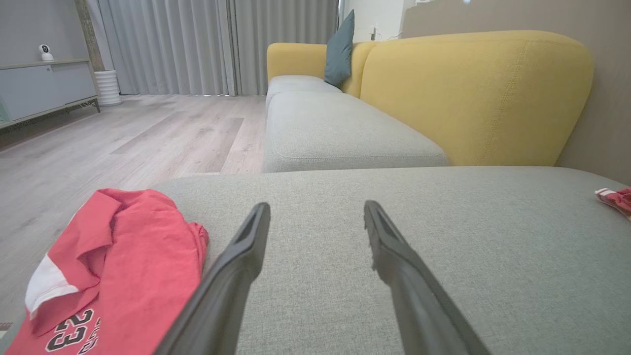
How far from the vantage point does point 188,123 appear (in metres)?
2.119

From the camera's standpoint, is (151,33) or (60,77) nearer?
(60,77)

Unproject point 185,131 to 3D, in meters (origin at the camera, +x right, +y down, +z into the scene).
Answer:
(-1.028, -0.448, 1.886)

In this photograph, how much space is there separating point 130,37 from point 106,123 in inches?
70.21

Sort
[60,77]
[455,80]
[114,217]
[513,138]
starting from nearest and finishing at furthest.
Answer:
1. [114,217]
2. [513,138]
3. [455,80]
4. [60,77]

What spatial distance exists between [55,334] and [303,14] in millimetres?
3895

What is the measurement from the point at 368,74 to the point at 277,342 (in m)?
1.581

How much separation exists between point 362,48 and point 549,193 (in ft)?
5.177

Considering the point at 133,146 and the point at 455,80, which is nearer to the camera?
the point at 455,80

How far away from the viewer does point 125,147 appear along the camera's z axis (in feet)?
5.094

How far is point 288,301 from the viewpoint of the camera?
0.745ft

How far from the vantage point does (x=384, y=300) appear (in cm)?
23.0

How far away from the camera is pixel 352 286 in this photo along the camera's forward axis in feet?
0.794

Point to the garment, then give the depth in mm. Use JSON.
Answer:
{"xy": [127, 266], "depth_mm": 221}

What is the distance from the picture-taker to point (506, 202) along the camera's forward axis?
378 mm

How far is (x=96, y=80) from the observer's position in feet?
8.048

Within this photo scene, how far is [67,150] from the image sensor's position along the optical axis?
4.892ft

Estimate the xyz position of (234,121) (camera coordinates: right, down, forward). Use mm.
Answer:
(-747, -621, 2224)
